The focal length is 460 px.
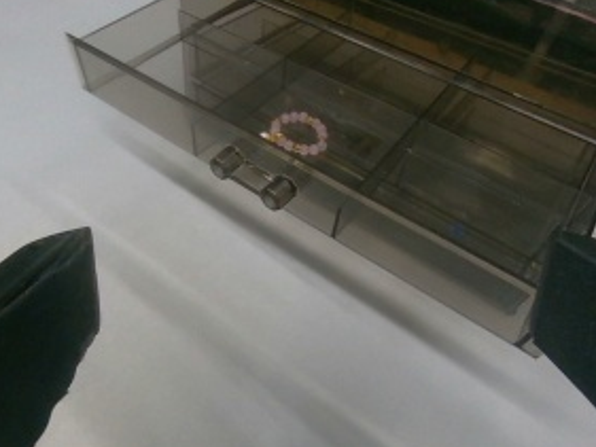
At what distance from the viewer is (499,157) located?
0.203m

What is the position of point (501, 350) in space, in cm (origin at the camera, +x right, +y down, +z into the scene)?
(10.0, 6.3, 23.4)

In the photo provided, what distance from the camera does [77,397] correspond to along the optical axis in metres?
0.193

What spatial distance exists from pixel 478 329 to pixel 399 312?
0.040 m

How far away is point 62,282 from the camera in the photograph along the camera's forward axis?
71 mm

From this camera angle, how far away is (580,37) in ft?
0.865

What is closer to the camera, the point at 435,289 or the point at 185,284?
the point at 435,289

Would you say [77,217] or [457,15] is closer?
[77,217]

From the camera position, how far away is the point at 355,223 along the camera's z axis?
0.167 metres

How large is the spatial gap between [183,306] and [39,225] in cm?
9.9

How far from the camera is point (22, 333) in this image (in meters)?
0.061

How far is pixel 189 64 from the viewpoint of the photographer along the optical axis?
0.277 m

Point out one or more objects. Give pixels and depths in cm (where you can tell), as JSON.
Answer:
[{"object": "smoky transparent plastic drawer box", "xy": [412, 104]}, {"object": "pink bead bracelet", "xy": [300, 134]}, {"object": "open drawer", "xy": [317, 168], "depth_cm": 16.4}]

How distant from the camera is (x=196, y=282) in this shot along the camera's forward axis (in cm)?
23.8

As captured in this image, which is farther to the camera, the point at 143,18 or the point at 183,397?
the point at 143,18

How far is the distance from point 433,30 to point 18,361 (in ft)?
1.013

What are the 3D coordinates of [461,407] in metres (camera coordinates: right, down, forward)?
(0.073, 0.083, 0.213)

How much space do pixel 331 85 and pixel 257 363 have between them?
140 mm
